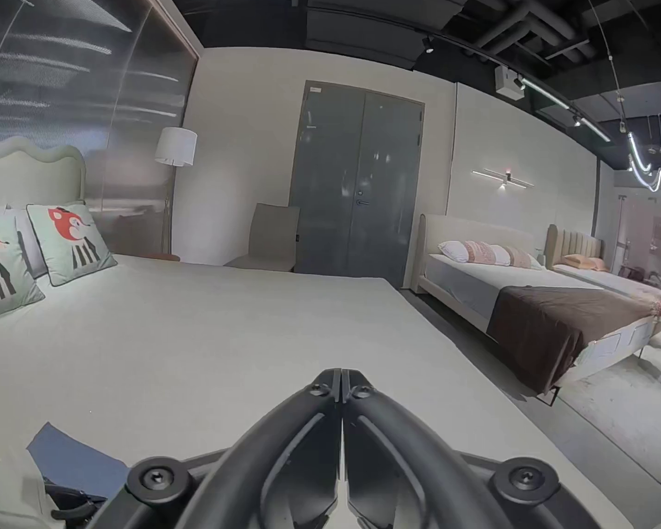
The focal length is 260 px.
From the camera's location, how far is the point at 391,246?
3.048 metres

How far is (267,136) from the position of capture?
2.620 meters

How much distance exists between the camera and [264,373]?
52.0 cm

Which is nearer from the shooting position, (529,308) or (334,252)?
(529,308)

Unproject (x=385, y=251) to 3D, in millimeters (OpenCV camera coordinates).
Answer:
(647, -152, 3058)

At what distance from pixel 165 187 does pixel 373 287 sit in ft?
8.160

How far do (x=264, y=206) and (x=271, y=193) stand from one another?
77.9 cm

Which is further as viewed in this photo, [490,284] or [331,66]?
[331,66]

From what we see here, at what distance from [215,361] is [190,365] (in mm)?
60

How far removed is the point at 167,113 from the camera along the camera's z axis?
6.961 ft

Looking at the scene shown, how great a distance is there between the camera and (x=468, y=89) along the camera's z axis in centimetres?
265.8

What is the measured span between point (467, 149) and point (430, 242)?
53.53 inches

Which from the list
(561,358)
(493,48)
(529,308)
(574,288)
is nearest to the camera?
(561,358)

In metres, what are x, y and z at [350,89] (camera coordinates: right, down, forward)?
(0.197, -2.013, 2.584)

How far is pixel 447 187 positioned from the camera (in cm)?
294.8

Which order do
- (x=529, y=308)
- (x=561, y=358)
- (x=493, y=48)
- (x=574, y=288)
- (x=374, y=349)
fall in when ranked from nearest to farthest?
(x=374, y=349)
(x=561, y=358)
(x=529, y=308)
(x=574, y=288)
(x=493, y=48)

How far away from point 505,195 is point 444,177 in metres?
1.008

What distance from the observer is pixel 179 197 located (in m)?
2.604

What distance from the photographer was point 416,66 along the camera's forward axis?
8.430ft

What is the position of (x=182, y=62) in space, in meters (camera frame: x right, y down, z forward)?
(-1.688, -2.198, 2.047)

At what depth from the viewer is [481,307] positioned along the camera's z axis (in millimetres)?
1745

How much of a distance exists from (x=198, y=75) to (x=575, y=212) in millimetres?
6115

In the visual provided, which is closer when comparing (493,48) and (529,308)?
(529,308)
